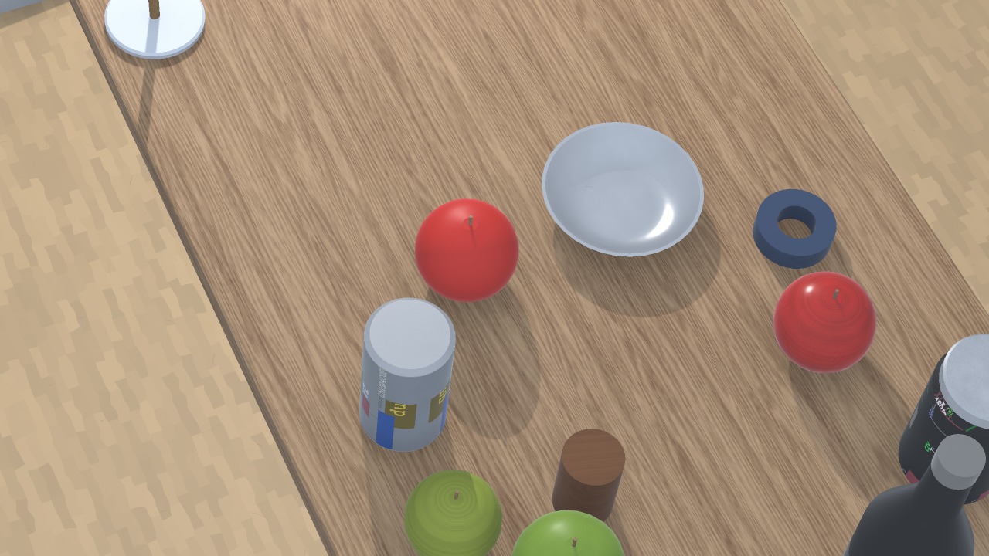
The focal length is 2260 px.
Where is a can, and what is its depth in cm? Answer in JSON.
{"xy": [406, 374], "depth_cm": 159.9}
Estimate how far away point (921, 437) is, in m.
1.670
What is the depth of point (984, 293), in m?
2.945
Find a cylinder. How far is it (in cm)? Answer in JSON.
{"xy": [589, 473], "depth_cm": 162.5}
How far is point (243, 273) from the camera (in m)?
1.773
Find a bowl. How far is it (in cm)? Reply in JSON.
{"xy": [623, 189], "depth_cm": 184.0}
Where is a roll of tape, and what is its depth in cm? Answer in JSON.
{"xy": [786, 245], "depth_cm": 180.6}
